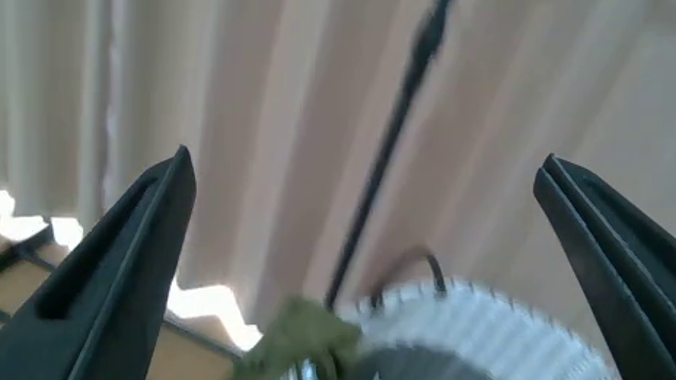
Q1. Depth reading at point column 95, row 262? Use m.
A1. 0.120

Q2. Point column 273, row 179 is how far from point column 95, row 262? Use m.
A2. 0.790

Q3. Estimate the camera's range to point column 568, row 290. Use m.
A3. 0.871

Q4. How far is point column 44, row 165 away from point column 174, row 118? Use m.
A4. 0.352

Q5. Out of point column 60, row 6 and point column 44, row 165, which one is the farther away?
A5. point column 44, row 165

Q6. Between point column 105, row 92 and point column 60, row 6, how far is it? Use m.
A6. 0.162

